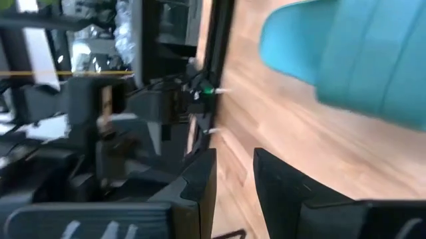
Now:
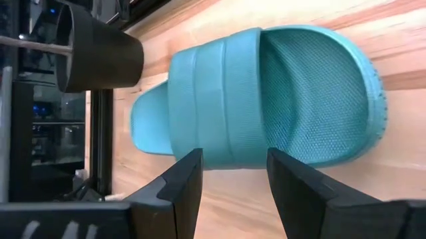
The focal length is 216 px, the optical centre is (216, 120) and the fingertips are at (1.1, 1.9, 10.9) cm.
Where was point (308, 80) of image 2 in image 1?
out of view
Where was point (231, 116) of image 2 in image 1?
[399, 74]
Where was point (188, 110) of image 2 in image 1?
[349, 51]
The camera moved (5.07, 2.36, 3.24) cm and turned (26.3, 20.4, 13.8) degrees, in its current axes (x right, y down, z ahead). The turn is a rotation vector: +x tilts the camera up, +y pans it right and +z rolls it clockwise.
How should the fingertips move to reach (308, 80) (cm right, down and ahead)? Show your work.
Same point in image 1: out of view, so can't triangulate
Depth ≈ 13.6 cm
Right of the camera = (x - centre x) × depth / focal length = (308 - 216) × 13.6 / 216 = 5.8 cm
Down from the camera = (y - centre y) × depth / focal length = (80 - 120) × 13.6 / 216 = -2.5 cm
From the fingertips = (right, down, depth) - fingertips = (5.8, -2.5, 13.6) - (1.1, 1.9, 10.9) = (4.7, -4.4, 2.7) cm
Between the fingers? no
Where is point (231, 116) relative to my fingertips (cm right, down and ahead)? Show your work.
Same point in image 1: (399, 74)
Lens distortion: small
With the camera's turn undone = (399, 74) rotated by (-26.3, -20.4, -13.8) degrees = (290, 148)
Parallax in x = 290 - 231 = 59 px
Pixels from centre = 290 - 216 = 74 px
Depth = (focal length × move right - pixels from centre × move ahead) / parallax = (216 × 5.07 - 74 × 3.24) / 59 = (1095.12 - 239.76) / 59 = 855.36 / 59 = 14.5 cm
Right of the camera = (x - centre x) × depth / focal length = (231 - 216) × 14.5 / 216 = 1.0 cm
Down from the camera = (y - centre y) × depth / focal length = (116 - 120) × 14.5 / 216 = -0.3 cm
From the fingertips = (right, down, depth) - fingertips = (1.0, -0.3, 14.5) - (1.1, 1.9, 10.9) = (-0.1, -2.2, 3.6) cm
Between the fingers? no
